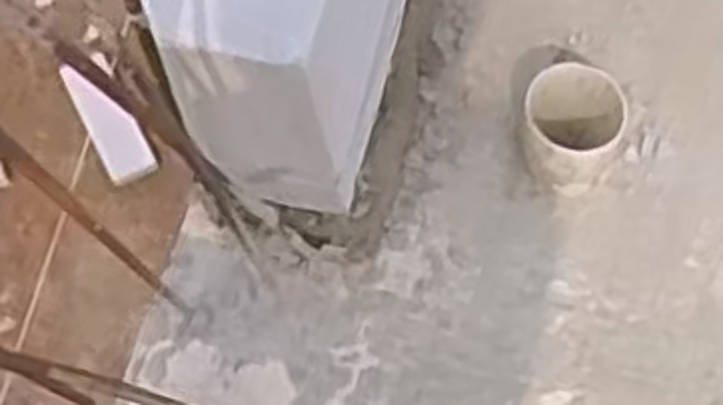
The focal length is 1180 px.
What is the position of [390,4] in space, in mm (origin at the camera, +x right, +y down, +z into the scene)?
(22, -144, 864)

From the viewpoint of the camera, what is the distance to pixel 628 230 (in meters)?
0.929

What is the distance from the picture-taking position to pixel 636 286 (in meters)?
0.909

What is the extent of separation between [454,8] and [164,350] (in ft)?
1.194

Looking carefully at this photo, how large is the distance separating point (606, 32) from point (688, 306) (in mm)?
244

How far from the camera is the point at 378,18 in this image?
2.753 ft

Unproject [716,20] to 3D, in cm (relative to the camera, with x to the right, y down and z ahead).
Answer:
(30.3, -15.6, 98.6)

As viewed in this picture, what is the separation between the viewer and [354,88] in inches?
32.26

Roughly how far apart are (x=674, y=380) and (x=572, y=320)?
0.090 meters

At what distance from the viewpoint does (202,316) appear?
2.996 ft

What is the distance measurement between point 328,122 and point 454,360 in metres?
0.224

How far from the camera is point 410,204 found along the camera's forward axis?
3.076 feet

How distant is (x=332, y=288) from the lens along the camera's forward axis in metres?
0.912

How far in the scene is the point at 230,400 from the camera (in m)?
0.883

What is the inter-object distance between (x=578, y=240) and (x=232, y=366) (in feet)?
0.929

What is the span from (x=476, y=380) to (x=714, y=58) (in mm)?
347

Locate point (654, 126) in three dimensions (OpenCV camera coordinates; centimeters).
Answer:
(24.3, -6.3, 96.1)

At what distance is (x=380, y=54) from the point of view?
861 mm
